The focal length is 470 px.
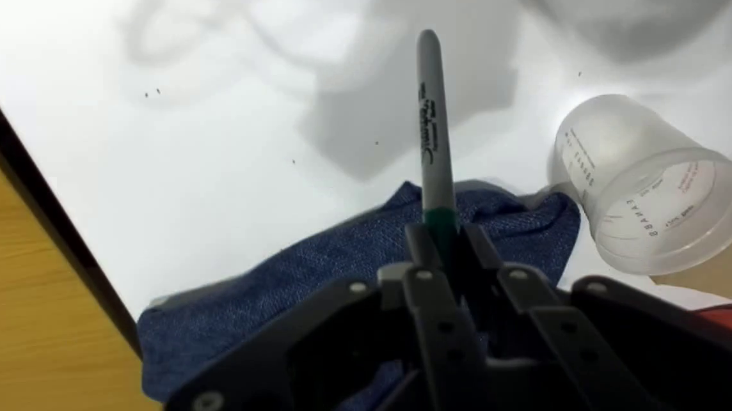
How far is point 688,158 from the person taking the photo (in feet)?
0.876

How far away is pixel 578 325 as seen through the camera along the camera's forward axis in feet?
0.326

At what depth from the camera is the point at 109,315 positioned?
50.0cm

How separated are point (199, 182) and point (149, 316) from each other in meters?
0.171

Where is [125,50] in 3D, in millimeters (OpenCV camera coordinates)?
(-171, -111, 331)

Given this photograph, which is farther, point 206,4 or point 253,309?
point 253,309

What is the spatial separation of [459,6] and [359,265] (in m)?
0.227

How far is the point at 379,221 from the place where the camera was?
409 mm

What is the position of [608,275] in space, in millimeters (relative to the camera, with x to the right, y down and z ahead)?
(250, 72, 489)

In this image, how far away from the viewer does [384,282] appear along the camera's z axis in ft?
0.437

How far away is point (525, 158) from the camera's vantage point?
1.279 feet

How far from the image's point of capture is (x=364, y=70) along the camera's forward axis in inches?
13.50

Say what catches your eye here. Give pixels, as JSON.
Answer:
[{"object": "thin grey Sharpie marker", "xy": [436, 126]}]

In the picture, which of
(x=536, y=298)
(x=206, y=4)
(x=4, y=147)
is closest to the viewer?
(x=536, y=298)

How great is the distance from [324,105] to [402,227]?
12.2 cm

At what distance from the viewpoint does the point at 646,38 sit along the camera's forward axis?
0.331 metres

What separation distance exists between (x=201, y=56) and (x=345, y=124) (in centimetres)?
11.6

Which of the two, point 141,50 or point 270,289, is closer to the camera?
point 141,50
